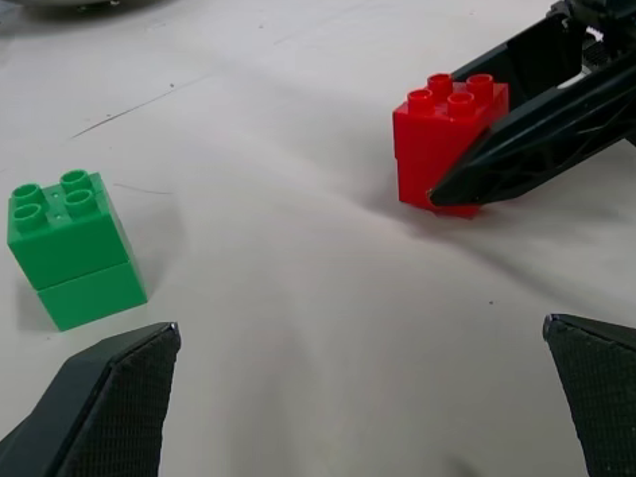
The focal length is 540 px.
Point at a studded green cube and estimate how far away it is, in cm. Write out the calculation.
Location: (69, 247)
Edges: (48, 187), (94, 318)
Size in the image = sqrt((94 - 48)^2 + (318 - 187)^2) = 139 px
Physical size: about 4.6 cm
Distance from the camera = focal length * physical size / size in the image = 540 * 4.6 / 139 = 17.9 cm
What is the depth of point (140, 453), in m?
0.080
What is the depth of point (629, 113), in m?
0.164
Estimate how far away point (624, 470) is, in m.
0.077
